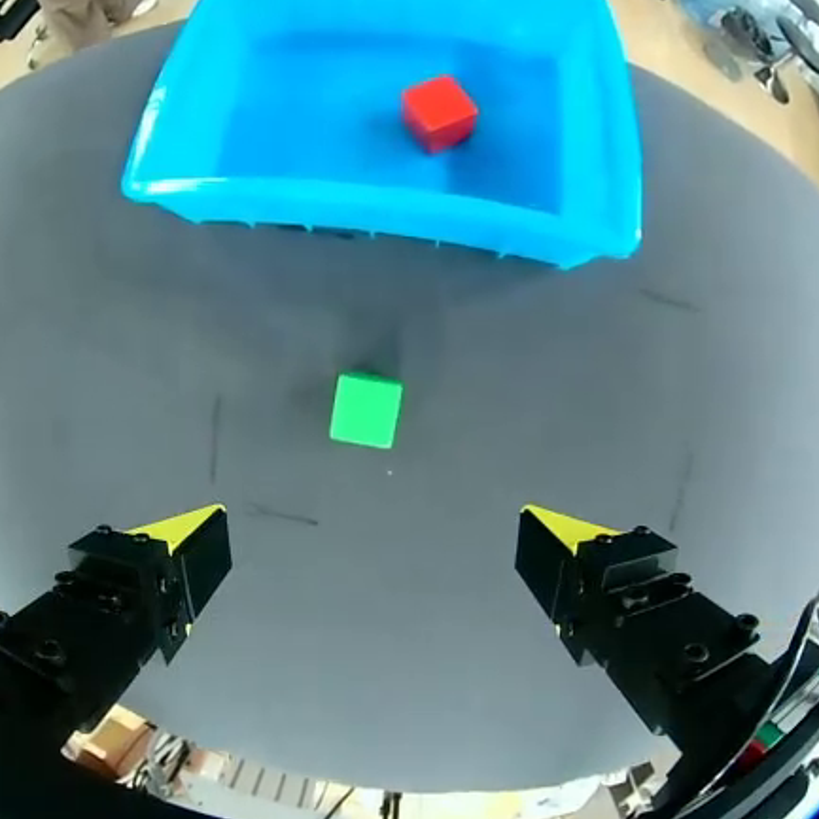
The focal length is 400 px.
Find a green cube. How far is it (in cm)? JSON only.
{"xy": [365, 409], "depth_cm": 18.3}
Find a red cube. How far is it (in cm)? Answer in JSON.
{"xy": [441, 114], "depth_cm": 16.7}
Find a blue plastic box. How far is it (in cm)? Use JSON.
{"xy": [373, 87], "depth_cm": 19.6}
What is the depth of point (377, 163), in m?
0.201
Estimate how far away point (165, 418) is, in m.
0.218
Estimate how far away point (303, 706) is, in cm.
22.8
